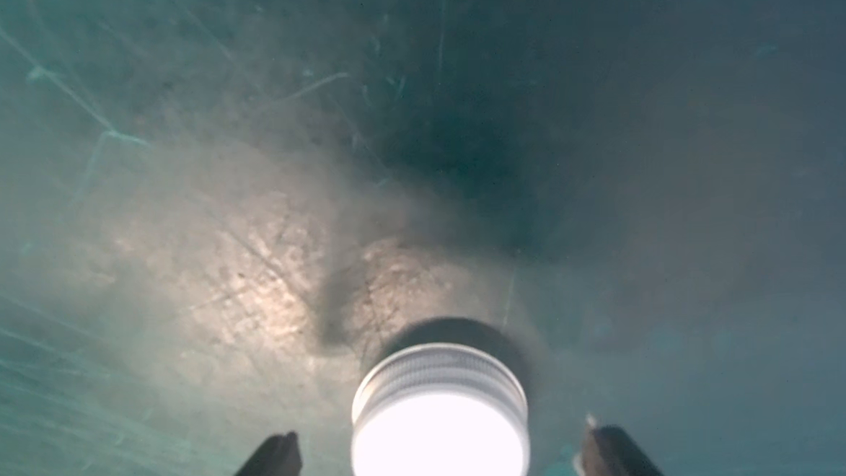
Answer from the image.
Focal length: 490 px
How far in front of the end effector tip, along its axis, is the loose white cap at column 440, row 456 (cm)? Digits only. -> 0.7
